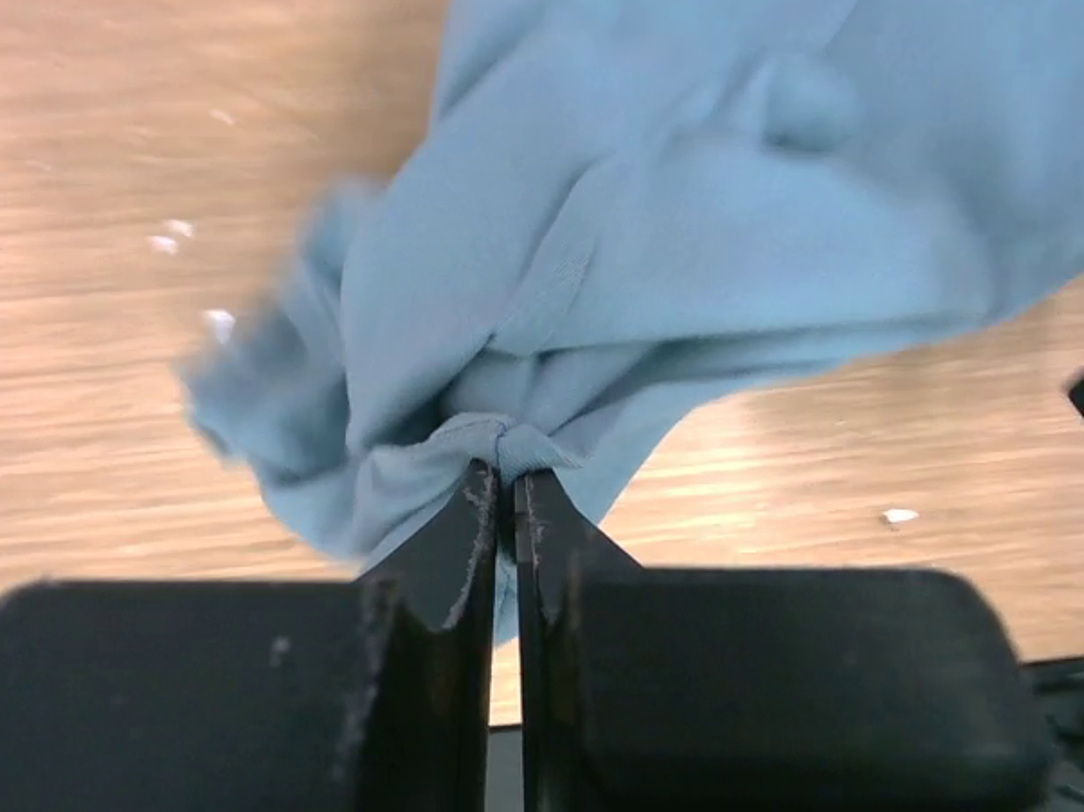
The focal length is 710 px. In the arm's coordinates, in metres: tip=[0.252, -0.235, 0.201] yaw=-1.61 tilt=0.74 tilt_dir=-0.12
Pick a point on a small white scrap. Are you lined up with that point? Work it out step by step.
Small white scrap: at (895, 515)
Going straight down, the gripper lands at: (484, 366)
Error right in the picture ≈ 0.212 m
Error up in the picture ≈ -0.078 m
Picture right, in the arm's axes = (cos(yaw), sin(yaw)) = (cos(-1.61), sin(-1.61)) = (-0.039, -0.999)
Picture up, in the arm's axes = (-sin(yaw), cos(yaw)) = (0.999, -0.039)
Move = error right * picture right + error up * picture up = 0.212 * (-0.039, -0.999) + (-0.078) * (0.999, -0.039) = (-0.086, -0.209) m
New position = tip + move = (0.252, -0.235) + (-0.086, -0.209) = (0.166, -0.444) m
Length of the move = sqrt((-0.086)^2 + (-0.209)^2) = 0.226 m
Lined up (within 0.02 m)? 0.226 >= 0.02, so no
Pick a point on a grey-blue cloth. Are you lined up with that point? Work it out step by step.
Grey-blue cloth: at (708, 173)
Going straight down, the gripper lands at: (484, 366)
Error right in the picture ≈ 0.076 m
Error up in the picture ≈ 0.078 m
Picture right, in the arm's axes = (cos(yaw), sin(yaw)) = (cos(-1.61), sin(-1.61)) = (-0.039, -0.999)
Picture up, in the arm's axes = (-sin(yaw), cos(yaw)) = (0.999, -0.039)
Move = error right * picture right + error up * picture up = 0.076 * (-0.039, -0.999) + 0.078 * (0.999, -0.039) = (0.075, -0.079) m
New position = tip + move = (0.252, -0.235) + (0.075, -0.079) = (0.327, -0.314) m
Length of the move = sqrt(0.075^2 + (-0.079)^2) = 0.109 m
Lined up (within 0.02 m)? 0.109 >= 0.02, so no
